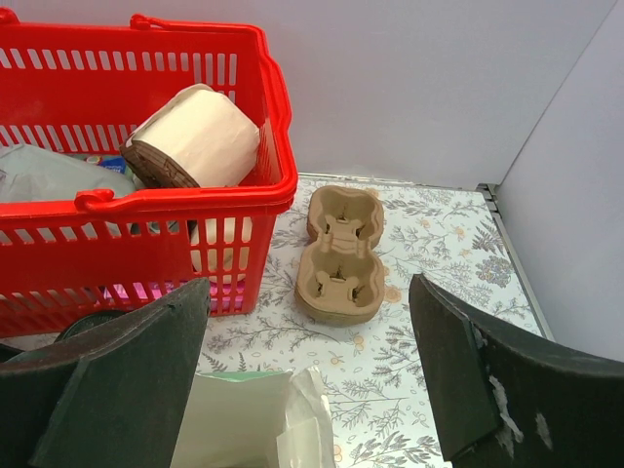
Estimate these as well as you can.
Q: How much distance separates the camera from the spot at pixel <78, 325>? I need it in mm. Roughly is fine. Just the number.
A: 353
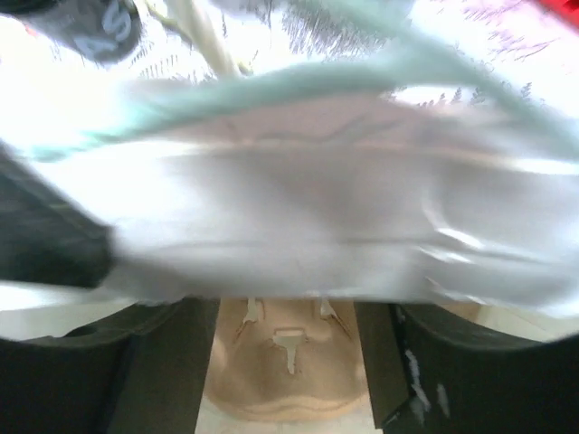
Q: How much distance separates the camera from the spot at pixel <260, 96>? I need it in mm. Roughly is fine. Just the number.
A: 300
